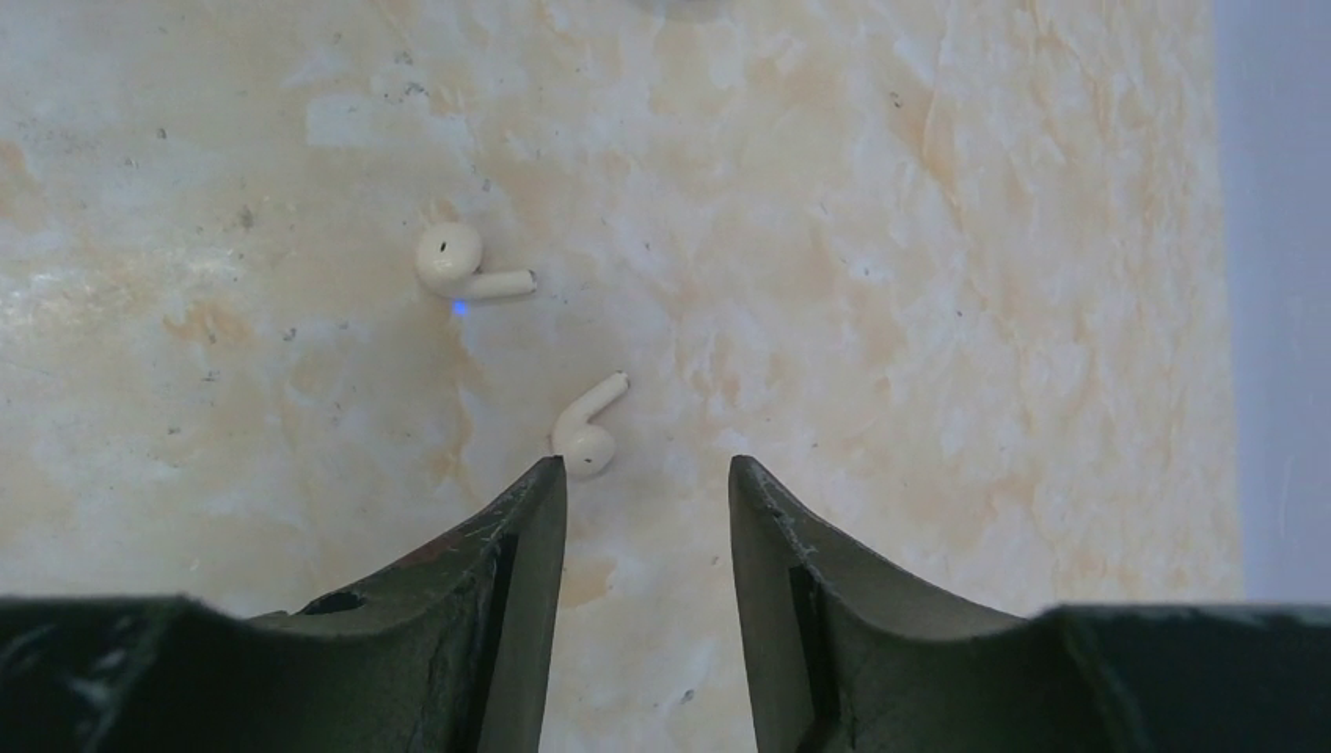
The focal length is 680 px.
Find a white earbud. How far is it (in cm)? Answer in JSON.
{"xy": [451, 242], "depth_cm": 16.1}
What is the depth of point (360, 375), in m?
0.16
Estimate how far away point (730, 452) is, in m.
0.22
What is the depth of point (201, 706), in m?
0.04
